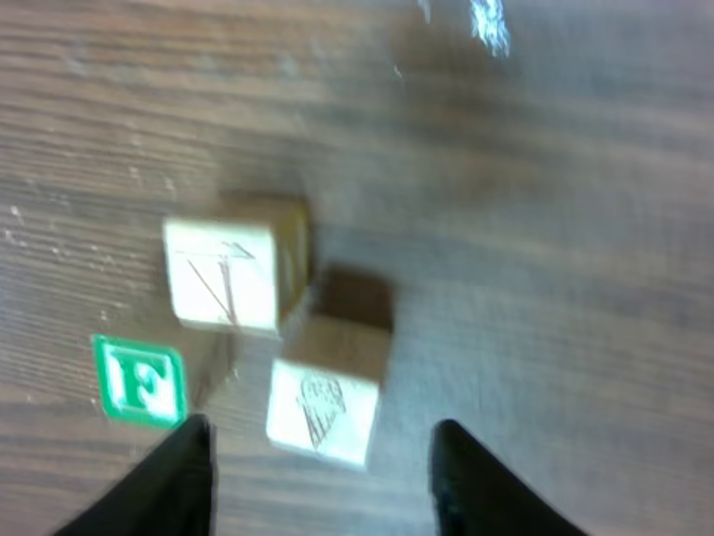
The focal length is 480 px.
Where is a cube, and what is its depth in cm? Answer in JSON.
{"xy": [330, 365], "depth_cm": 13.2}
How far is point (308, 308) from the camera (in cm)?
15.8
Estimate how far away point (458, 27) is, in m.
0.121
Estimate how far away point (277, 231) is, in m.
0.122
